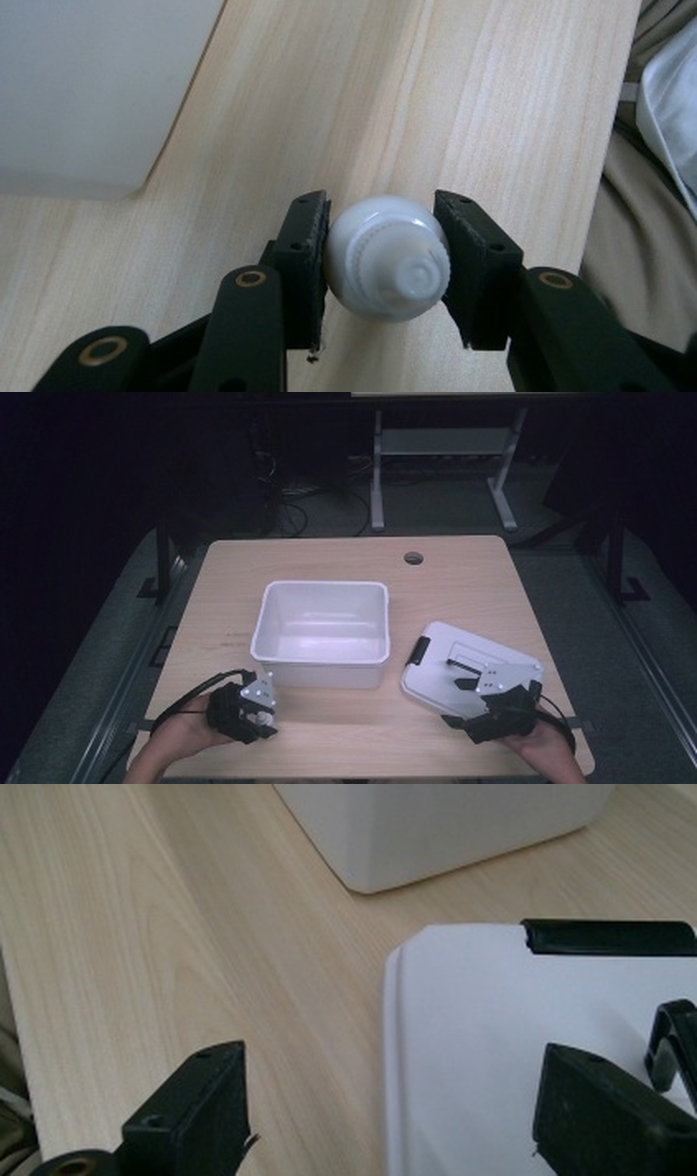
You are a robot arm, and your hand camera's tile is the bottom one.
[request] What is the longest dimension of the black latch at pixel (609, 939)?
[reply] about 0.069 metres
[request] What's the z-distance of the flat white lid at pixel (536, 1024) from the camera?
[reply] about 0.161 metres
